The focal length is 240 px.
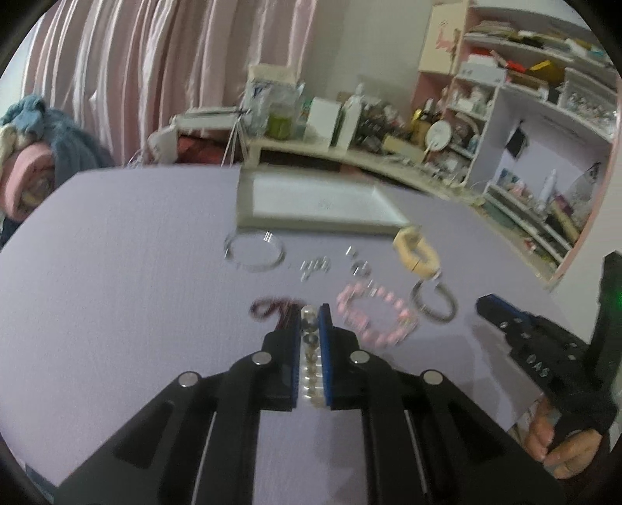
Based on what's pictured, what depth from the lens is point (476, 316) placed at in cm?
26.8

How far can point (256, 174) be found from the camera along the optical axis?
1.461 ft

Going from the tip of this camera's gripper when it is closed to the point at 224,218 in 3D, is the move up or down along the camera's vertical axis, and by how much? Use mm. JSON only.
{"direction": "up", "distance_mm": 85}

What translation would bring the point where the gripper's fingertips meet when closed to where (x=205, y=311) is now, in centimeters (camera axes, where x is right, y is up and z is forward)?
(-9.6, -1.8, 6.9)

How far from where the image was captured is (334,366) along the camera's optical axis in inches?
2.96

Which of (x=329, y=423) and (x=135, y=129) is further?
(x=135, y=129)

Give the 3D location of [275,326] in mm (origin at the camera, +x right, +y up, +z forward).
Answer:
(-31, -65, 207)

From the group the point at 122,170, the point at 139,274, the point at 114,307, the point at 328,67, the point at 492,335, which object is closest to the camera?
the point at 114,307

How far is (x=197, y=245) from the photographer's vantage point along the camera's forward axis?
26.8cm

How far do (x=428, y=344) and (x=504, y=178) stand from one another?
40.46 inches

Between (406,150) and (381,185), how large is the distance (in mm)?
608

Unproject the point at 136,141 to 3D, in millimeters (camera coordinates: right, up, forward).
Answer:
(-831, 540, 823)

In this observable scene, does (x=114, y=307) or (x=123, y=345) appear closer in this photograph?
(x=123, y=345)

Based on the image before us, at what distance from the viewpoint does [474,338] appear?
23.4cm

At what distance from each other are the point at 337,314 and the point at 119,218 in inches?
13.29

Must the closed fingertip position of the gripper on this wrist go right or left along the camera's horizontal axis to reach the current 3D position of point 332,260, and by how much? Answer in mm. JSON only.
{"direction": "right", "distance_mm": 28}

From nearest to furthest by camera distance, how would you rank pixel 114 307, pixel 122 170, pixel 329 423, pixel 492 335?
1. pixel 329 423
2. pixel 114 307
3. pixel 492 335
4. pixel 122 170

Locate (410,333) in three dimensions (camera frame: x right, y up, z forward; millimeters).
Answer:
(106, -84, 227)

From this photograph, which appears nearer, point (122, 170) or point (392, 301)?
point (392, 301)

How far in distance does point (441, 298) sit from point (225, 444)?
12.26 inches

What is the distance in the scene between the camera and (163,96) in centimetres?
73.0

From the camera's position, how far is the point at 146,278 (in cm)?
20.9

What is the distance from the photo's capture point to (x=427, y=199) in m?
0.61

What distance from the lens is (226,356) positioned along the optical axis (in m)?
0.17

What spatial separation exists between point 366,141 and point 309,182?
0.70 m

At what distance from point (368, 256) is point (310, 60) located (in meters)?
1.07

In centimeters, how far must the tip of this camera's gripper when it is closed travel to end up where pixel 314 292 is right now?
12.0
